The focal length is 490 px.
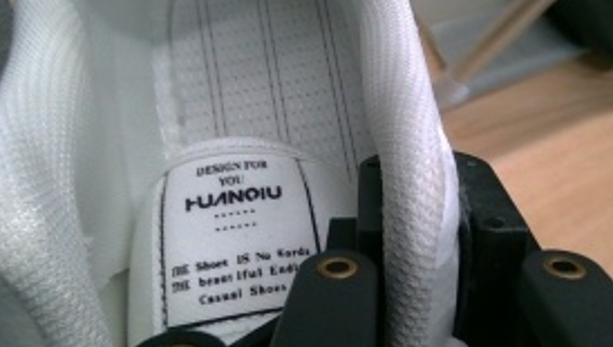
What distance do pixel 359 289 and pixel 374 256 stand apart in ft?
0.05

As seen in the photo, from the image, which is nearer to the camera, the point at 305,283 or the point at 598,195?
the point at 305,283

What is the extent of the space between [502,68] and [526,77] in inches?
1.02

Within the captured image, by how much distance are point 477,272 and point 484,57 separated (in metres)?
0.14

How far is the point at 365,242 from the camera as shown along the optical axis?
3.35 inches

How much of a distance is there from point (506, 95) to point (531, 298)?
22.2 cm

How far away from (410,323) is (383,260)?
1.3 centimetres

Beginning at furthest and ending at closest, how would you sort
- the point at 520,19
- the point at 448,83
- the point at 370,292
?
1. the point at 448,83
2. the point at 520,19
3. the point at 370,292

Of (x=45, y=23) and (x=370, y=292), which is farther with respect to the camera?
(x=45, y=23)

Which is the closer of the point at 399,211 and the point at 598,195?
the point at 399,211

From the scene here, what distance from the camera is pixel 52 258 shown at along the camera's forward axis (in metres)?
0.09

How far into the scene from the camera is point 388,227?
0.08 metres

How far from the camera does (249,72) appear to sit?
17.1cm

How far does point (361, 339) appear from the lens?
0.196ft

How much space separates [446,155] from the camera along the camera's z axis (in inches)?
3.29

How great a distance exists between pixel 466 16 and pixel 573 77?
0.273 feet

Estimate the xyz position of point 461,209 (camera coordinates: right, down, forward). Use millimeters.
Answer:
(28, 6, 85)

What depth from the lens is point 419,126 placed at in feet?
0.27

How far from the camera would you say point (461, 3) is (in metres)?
0.27

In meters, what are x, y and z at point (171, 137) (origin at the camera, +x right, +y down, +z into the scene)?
(-0.042, -0.011, 0.163)

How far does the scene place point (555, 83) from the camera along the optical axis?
279 millimetres

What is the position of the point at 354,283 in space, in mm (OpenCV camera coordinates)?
(7, 16, 71)

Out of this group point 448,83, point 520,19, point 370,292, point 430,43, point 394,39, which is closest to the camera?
point 370,292
